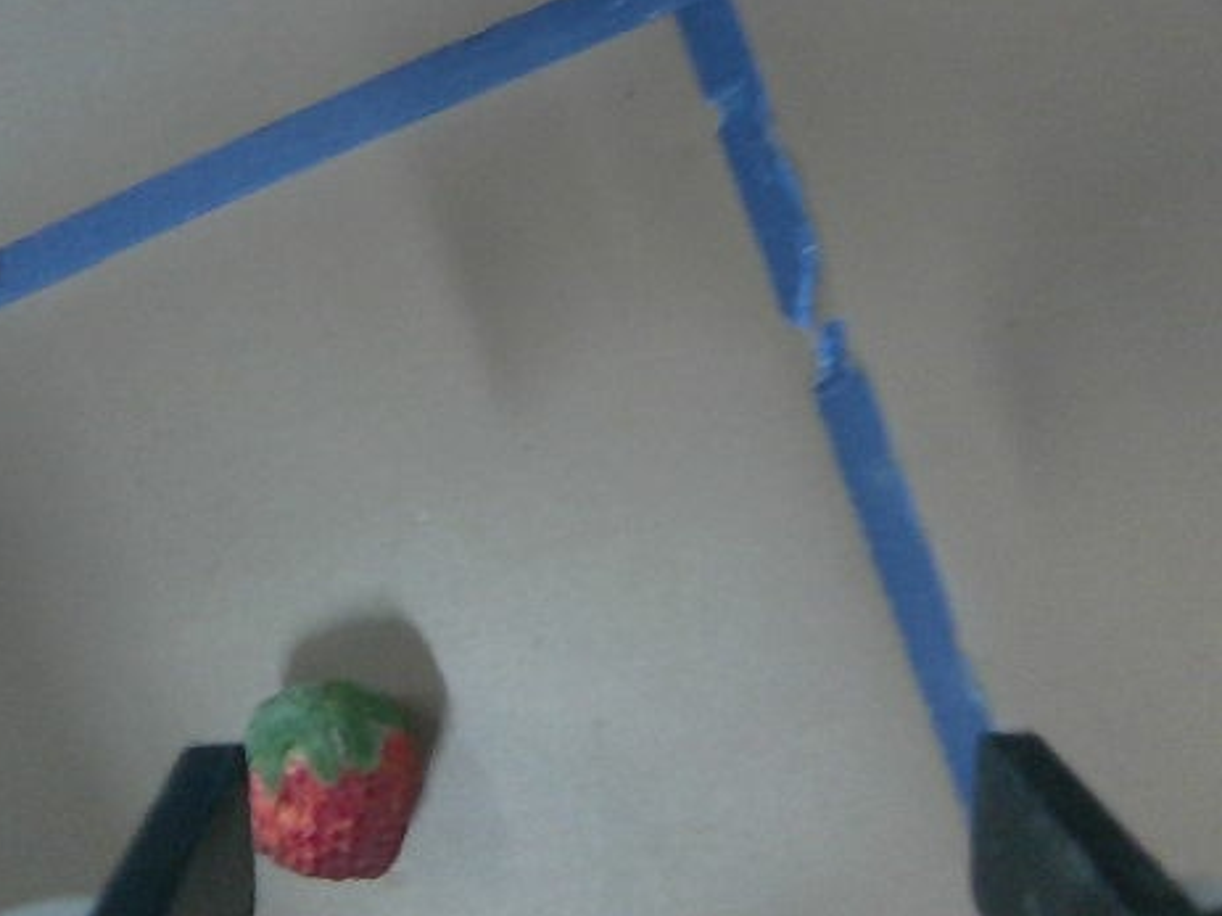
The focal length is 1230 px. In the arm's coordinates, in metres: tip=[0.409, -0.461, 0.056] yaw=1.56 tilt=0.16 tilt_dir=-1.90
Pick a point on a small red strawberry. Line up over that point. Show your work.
Small red strawberry: at (333, 751)
Where the gripper would land: (632, 640)
Offset right in the picture ≈ -0.050 m
Offset up in the picture ≈ -0.016 m
Picture right, in the arm's axes = (cos(yaw), sin(yaw)) = (cos(1.56), sin(1.56)) = (0.011, 1.000)
Picture up, in the arm's axes = (-sin(yaw), cos(yaw)) = (-1.000, 0.011)
Move = offset right × picture right + offset up × picture up = -0.050 × (0.011, 1.000) + (-0.016) × (-1.000, 0.011) = (0.015, -0.050) m
New position = tip + move = (0.409, -0.461) + (0.015, -0.050) = (0.424, -0.511) m
Distance to move = √(0.015² + (-0.050)²) = 0.052 m
Lined up before moving (within 0.02 m)? 0.052 ≥ 0.02, so no
